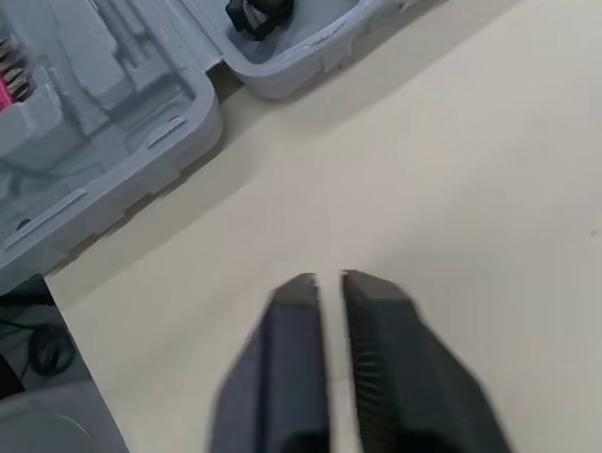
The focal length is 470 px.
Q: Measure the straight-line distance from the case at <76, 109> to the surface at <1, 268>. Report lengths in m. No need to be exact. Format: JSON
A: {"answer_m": 0.07}
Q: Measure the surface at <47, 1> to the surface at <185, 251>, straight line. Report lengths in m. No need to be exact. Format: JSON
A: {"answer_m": 0.14}
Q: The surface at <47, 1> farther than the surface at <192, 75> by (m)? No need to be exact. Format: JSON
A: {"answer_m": 0.04}
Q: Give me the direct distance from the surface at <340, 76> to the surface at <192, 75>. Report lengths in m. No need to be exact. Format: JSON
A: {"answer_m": 0.05}
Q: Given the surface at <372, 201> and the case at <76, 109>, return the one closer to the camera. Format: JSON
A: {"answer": "surface at <372, 201>"}
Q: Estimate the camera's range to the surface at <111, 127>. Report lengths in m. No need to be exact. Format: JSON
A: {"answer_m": 0.18}
